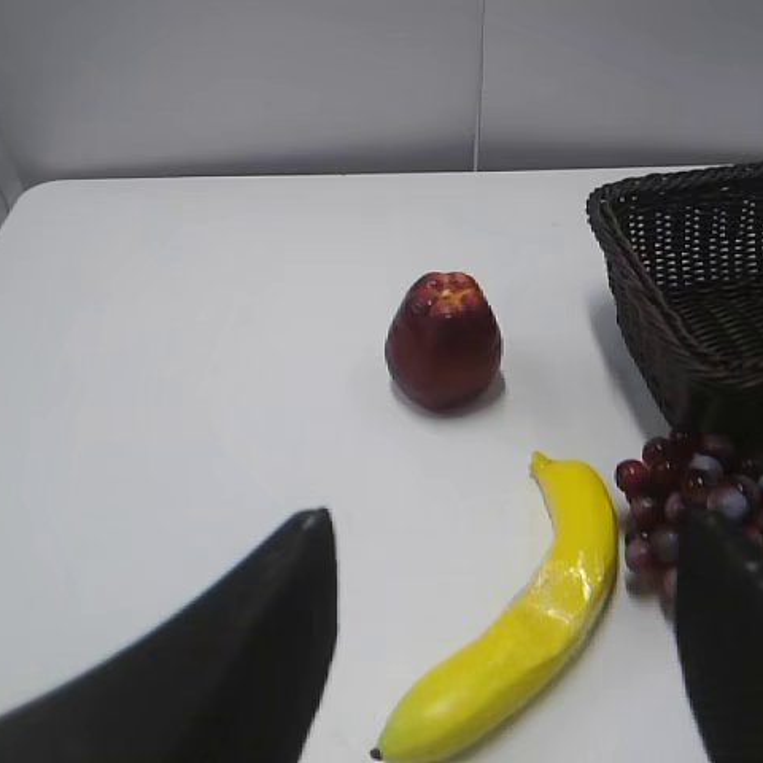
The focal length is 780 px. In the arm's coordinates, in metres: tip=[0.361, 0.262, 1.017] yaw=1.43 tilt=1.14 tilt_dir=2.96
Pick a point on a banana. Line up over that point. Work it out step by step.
Banana: at (520, 628)
Going straight down, the gripper lands: below the image
Error right in the image ≈ 0.033 m
Error up in the image ≈ 0.105 m
Image right, in the arm's axes = (cos(yaw), sin(yaw)) = (cos(1.43), sin(1.43)) = (0.140, 0.990)
Image up, in the arm's axes = (-sin(yaw), cos(yaw)) = (-0.990, 0.140)
Move = error right * image right + error up * image up = 0.033 * (0.140, 0.990) + 0.105 * (-0.990, 0.140) = (-0.099, 0.047) m
Goal = tip + move = (0.361, 0.262) + (-0.099, 0.047) = (0.262, 0.309) m
Distance to move = sqrt((-0.099)^2 + 0.047^2) = 0.110 m
Lined up already (within 0.02 m)? 0.110 >= 0.02, so no
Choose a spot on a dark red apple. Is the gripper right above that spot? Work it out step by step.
Dark red apple: at (444, 337)
Going straight down, the gripper lands: below the image
Error right in the image ≈ -0.013 m
Error up in the image ≈ 0.268 m
Image right, in the arm's axes = (cos(yaw), sin(yaw)) = (cos(1.43), sin(1.43)) = (0.140, 0.990)
Image up, in the arm's axes = (-sin(yaw), cos(yaw)) = (-0.990, 0.140)
Move = error right * image right + error up * image up = -0.013 * (0.140, 0.990) + 0.268 * (-0.990, 0.140) = (-0.267, 0.025) m
Goal = tip + move = (0.361, 0.262) + (-0.267, 0.025) = (0.094, 0.287) m
Distance to move = sqrt((-0.267)^2 + 0.025^2) = 0.268 m
Lined up (within 0.02 m)? 0.268 >= 0.02, so no
